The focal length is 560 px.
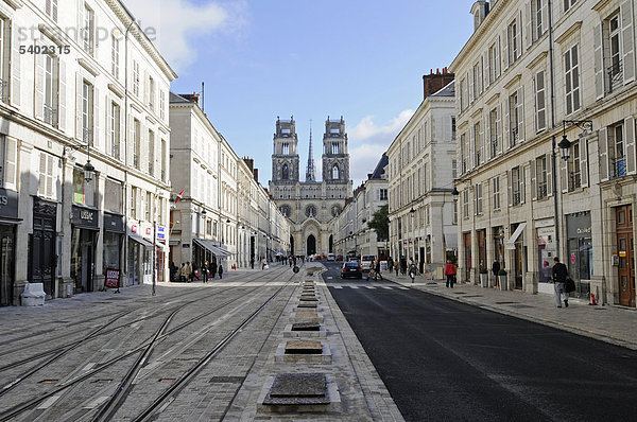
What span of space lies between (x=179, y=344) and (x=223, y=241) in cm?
4670

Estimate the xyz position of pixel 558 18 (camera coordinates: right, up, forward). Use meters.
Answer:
(9.35, 7.50, 21.75)

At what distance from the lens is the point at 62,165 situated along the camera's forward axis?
873 inches

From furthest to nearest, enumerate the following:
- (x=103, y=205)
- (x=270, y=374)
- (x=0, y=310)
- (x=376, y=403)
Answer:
(x=103, y=205) > (x=0, y=310) > (x=270, y=374) > (x=376, y=403)

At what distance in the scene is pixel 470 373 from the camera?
27.1ft

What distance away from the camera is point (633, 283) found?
17234 millimetres

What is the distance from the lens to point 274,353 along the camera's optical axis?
9.62 metres

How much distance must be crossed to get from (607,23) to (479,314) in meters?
10.4

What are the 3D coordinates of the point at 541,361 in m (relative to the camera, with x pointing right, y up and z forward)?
(3.74, -2.52, 9.37)

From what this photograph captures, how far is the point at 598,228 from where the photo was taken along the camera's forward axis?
18.8m

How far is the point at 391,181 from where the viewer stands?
66750 mm

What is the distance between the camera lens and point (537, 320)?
15461mm

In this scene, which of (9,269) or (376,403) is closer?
(376,403)

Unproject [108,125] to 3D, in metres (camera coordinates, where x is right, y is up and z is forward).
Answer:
(-10.44, 4.26, 27.84)

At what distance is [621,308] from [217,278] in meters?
33.4

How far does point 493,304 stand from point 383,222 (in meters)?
51.1

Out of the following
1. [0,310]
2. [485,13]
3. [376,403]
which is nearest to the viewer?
[376,403]

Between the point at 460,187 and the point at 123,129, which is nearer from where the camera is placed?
the point at 123,129

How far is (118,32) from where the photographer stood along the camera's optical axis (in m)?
29.1

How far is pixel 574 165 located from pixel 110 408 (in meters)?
19.5

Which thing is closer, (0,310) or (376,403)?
(376,403)

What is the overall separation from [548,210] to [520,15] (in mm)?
9467

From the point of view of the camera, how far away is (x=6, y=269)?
59.9ft
